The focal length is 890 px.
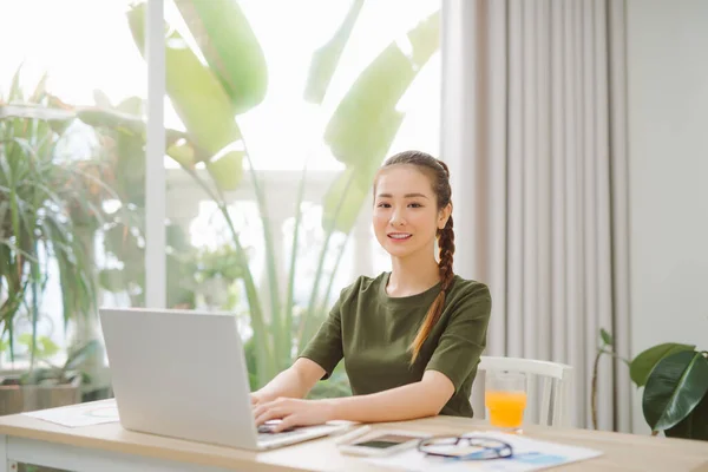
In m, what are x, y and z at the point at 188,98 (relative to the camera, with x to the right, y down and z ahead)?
(-0.65, -0.54, 3.45)

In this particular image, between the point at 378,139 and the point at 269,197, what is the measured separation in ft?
2.11

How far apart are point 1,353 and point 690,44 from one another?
8.37 ft

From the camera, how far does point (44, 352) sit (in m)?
2.81

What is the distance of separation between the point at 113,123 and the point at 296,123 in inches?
46.9

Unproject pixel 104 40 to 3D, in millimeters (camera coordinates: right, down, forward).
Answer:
(-860, -673, 3053)

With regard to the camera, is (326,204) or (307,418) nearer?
(307,418)

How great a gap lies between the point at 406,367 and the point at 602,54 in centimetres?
200

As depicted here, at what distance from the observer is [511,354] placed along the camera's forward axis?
3318mm

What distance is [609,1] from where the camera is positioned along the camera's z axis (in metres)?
3.40

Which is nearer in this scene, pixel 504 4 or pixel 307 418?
pixel 307 418

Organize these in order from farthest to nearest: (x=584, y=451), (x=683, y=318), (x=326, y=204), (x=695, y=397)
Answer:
1. (x=326, y=204)
2. (x=683, y=318)
3. (x=695, y=397)
4. (x=584, y=451)

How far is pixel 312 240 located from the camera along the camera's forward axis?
159 inches

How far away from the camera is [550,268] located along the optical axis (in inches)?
134

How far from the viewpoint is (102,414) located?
5.33 feet

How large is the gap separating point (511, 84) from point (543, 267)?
2.31 feet

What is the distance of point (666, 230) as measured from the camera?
128 inches

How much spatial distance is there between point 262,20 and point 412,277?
2428mm

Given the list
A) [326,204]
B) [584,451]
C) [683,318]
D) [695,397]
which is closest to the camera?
[584,451]

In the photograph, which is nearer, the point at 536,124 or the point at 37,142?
the point at 37,142

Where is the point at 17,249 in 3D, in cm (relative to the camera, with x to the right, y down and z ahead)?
(-104, 4, 274)

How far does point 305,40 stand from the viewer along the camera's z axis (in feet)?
13.5

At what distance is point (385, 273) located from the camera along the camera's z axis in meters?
2.06
